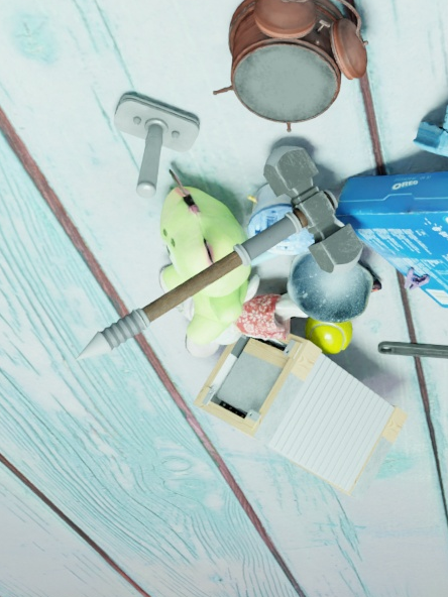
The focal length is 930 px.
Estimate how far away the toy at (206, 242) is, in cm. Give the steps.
Edges: (174, 169), (206, 355)
Real span parallel to the image plane ≈ 22.4 cm
Apparent span = √((206 - 174)² + (355 - 169)²) = 189 px
Depth = focal length × real span / apparent span = 930 × 22.4 / 189 = 110.2 cm
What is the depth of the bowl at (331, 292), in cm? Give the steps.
Edges: (286, 284), (374, 284)
Real span parallel to the image plane ≈ 11.1 cm
Apparent span = 374 - 286 = 88 px
Depth = focal length × real span / apparent span = 930 × 11.1 / 88 = 117.3 cm
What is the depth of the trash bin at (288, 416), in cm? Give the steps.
Edges: (220, 354), (385, 452)
Real span parallel to the image plane ≈ 27.3 cm
Apparent span = √((385 - 220)² + (452 - 354)²) = 192 px
Depth = focal length × real span / apparent span = 930 × 27.3 / 192 = 132.2 cm
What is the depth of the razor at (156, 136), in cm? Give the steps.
Edges: (148, 96), (148, 197)
Real span parallel to the image plane ≈ 10.4 cm
Apparent span = 197 - 96 = 101 px
Depth = focal length × real span / apparent span = 930 × 10.4 / 101 = 95.8 cm
